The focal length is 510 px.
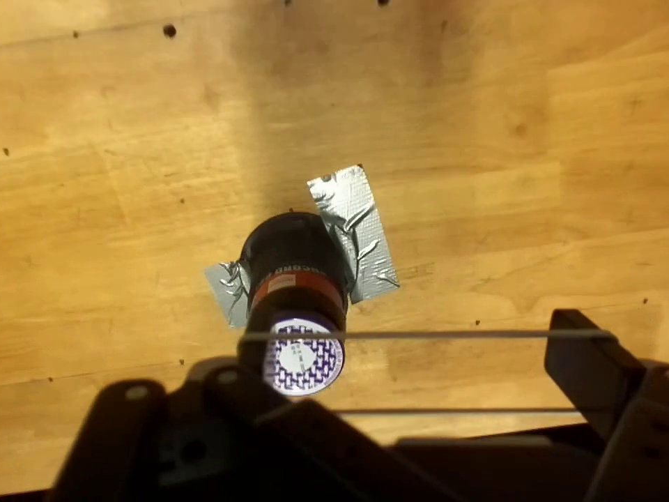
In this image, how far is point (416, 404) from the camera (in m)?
0.534

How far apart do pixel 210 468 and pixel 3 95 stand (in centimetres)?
38.8

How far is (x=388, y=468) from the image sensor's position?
0.257ft

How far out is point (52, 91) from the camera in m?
0.384

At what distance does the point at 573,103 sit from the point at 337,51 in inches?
7.47

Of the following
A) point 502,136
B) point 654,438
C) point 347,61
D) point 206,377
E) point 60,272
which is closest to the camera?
point 654,438

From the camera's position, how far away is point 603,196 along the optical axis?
0.445m

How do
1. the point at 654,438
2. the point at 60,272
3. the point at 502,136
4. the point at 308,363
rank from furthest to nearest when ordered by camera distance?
1. the point at 60,272
2. the point at 502,136
3. the point at 308,363
4. the point at 654,438

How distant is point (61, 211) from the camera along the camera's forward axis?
0.429m

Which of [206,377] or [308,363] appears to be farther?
[308,363]

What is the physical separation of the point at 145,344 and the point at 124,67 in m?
0.256

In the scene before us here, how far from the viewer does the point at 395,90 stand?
15.64 inches

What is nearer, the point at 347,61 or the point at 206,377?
the point at 206,377

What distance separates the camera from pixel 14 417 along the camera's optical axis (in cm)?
52.7

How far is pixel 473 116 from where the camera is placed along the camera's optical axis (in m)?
0.410

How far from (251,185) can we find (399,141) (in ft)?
0.418

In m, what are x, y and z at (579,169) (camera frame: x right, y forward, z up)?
(0.203, 0.434, 0.068)

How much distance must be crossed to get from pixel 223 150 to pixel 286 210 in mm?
72

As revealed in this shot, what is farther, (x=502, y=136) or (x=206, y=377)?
(x=502, y=136)

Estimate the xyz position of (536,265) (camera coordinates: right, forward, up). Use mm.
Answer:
(184, 473, -14)

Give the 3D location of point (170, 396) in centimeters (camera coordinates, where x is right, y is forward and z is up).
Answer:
(-3.6, 11.1, -3.2)

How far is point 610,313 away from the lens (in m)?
0.494

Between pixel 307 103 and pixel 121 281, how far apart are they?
23.4 centimetres
